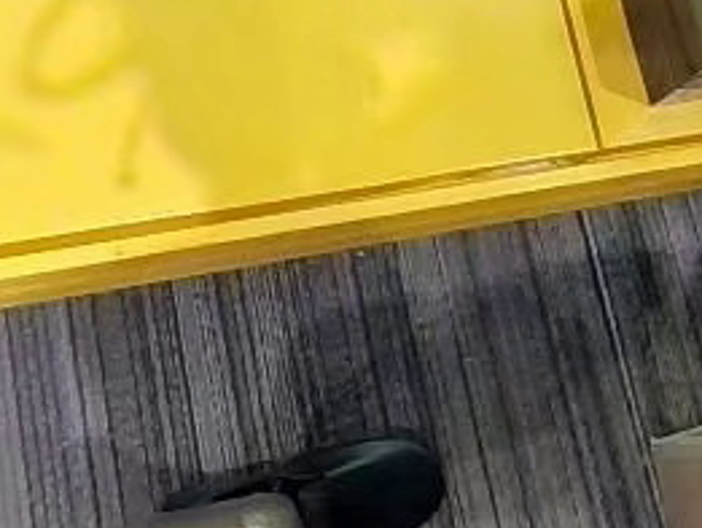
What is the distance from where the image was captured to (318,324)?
584 mm

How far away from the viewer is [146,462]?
555 mm

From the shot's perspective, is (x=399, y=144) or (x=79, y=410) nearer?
(x=399, y=144)

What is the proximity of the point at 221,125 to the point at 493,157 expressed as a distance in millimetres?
123

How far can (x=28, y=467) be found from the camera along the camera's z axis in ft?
1.803

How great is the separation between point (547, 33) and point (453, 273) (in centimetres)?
23.3

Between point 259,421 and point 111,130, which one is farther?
point 259,421

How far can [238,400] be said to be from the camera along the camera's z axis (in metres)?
0.569

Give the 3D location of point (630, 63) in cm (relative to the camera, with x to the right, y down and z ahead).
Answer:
(13.6, -9.7, 40.5)

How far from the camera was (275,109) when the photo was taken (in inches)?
14.37

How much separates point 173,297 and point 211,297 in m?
0.026

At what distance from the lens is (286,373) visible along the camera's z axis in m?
0.575

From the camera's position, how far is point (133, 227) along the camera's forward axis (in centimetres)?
34.9

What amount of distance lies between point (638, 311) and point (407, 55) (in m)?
0.312

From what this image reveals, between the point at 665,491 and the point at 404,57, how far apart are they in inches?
14.60

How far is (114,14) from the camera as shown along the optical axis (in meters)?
0.363

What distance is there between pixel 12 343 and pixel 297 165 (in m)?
0.305

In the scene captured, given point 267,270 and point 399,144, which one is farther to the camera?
point 267,270

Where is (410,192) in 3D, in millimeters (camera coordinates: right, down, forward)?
(27, -33, 382)

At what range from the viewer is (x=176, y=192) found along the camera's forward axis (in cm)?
35.4

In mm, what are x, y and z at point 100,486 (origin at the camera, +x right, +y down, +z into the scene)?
(-163, 144, 550)
